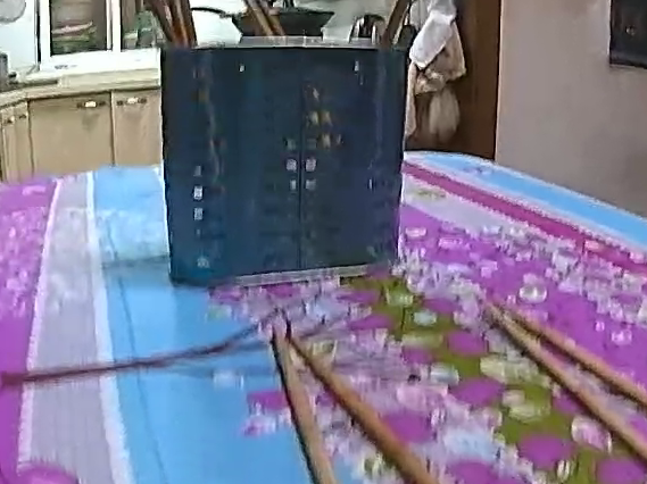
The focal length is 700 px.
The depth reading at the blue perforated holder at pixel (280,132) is 0.377 meters.
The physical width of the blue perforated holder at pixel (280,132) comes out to 0.139 meters.
